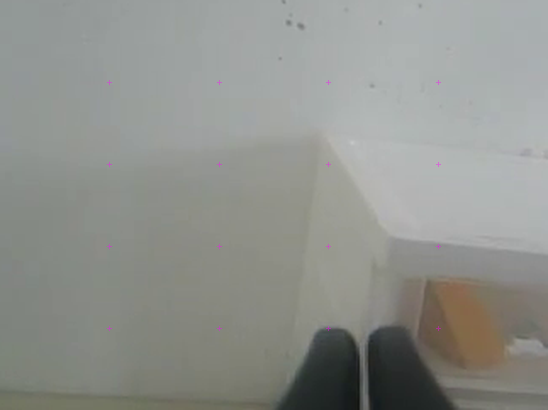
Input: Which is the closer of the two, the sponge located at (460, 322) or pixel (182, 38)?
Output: The sponge located at (460, 322)
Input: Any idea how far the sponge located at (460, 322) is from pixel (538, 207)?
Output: 0.107 metres
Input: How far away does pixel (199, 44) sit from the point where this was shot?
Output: 0.636 metres
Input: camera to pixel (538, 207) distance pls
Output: 0.526 metres
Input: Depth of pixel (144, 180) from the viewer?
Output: 0.665 metres
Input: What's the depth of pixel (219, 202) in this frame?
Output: 0.674 metres
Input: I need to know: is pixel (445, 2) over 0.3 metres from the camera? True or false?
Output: True
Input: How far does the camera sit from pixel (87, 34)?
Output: 0.629 metres
